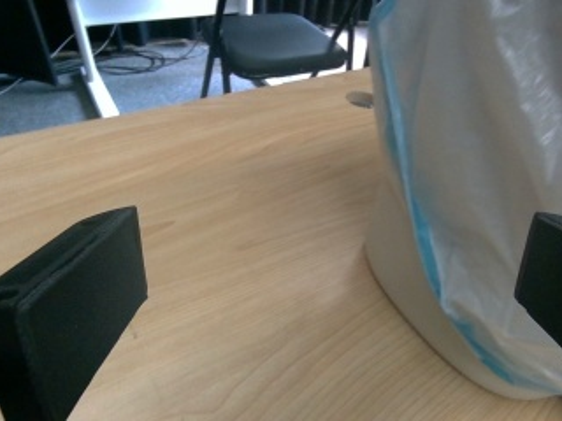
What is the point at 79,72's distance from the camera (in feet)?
5.88

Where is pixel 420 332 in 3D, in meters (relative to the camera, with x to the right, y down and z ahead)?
(0.100, 0.088, 0.269)

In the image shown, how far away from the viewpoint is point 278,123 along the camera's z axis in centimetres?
47.0

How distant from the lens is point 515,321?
0.18 meters

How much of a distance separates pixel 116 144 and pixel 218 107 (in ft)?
0.45

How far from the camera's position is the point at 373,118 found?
0.50 m

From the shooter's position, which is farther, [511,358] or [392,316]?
[392,316]

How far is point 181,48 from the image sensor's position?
2086 mm

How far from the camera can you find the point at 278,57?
1.04 meters

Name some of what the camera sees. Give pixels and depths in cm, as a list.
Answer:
- bagged bin wall (503, 176): 16.4 cm

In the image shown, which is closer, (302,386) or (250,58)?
(302,386)

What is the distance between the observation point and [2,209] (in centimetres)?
33.2

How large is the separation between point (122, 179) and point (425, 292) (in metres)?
0.29

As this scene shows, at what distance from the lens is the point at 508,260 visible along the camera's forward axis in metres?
0.18

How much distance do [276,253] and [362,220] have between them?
0.304 ft

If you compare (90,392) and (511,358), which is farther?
(90,392)

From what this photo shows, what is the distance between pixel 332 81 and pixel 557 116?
1.509 ft

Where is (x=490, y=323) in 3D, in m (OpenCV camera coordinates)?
(0.109, 0.059, 0.194)
